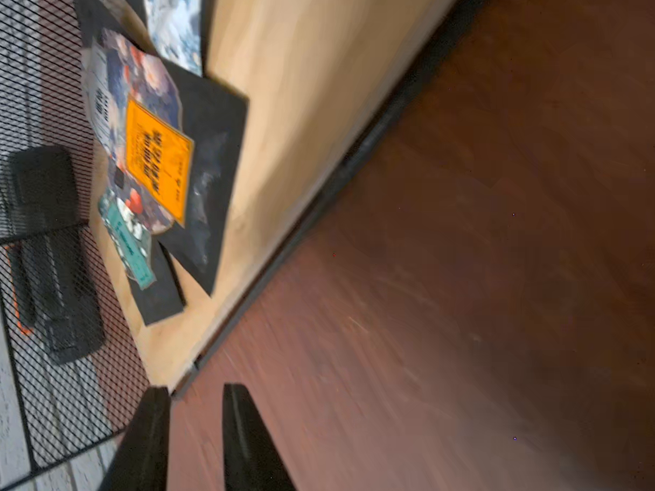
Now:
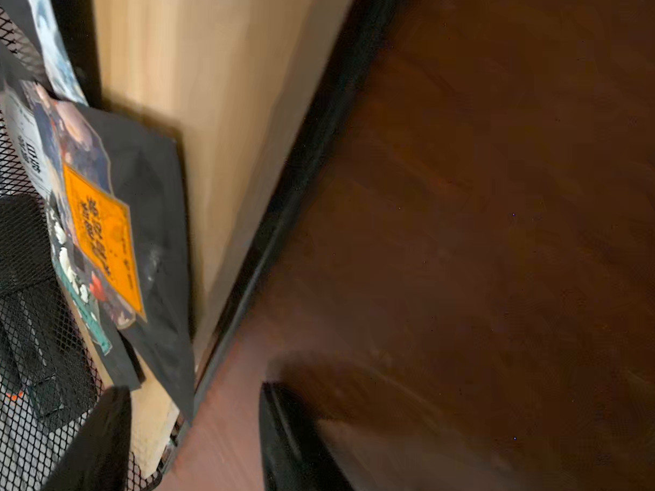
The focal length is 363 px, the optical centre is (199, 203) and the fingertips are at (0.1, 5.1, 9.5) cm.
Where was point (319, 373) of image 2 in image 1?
[350, 294]
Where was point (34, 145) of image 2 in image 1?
[104, 90]
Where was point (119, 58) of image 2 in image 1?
[229, 43]
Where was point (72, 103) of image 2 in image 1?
[165, 62]
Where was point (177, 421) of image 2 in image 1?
[205, 347]
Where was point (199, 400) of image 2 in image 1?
[230, 327]
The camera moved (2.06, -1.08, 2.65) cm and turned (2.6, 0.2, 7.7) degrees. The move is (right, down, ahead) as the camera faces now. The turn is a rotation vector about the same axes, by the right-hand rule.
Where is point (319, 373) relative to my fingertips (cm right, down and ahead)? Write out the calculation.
Match in image 1: (350, 294)
Lens distortion: small
Corrected for the turn = (350, 294) rotated by (-2.6, -0.2, -7.7) degrees = (362, 290)
Parallax in y = 290 - 373 = -83 px
Pixels from centre = 290 - 203 = 87 px
Depth = (focal length · move down - pixels from centre · move ahead) / parallax = (363 · (-1.08) - 87 · 2.65) / (-83) = (-392.04 - 230.55) / (-83) = -622.59 / (-83) = 7.5 cm
Right of the camera ≈ 2.5 cm
Down from the camera ≈ 3.3 cm
Offset = (right, down, depth) - fingertips = (2.5, 3.3, 7.5) - (0.1, 5.1, 9.5) = (2.4, -1.8, -2.0) cm
Between the fingers? no
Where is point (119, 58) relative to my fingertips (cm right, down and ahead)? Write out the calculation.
Match in image 1: (229, 43)
Lens distortion: small
Corrected for the turn = (229, 43) rotated by (-2.6, -0.2, -7.7) degrees = (207, 60)
Parallax in x = 207 - 119 = 88 px
Pixels from centre = 207 - 199 = 8 px
Depth = (focal length · move right - pixels from centre · move ahead) / parallax = (363 · 2.06 - 8 · 2.65) / 88 = (747.78 - 21.2) / 88 = 726.58 / 88 = 8.3 cm
Right of the camera ≈ -1.8 cm
Down from the camera ≈ -3.1 cm
Offset = (right, down, depth) - fingertips = (-1.8, -3.1, 8.3) - (0.1, 5.1, 9.5) = (-1.9, -8.2, -1.2) cm
Between the fingers? no
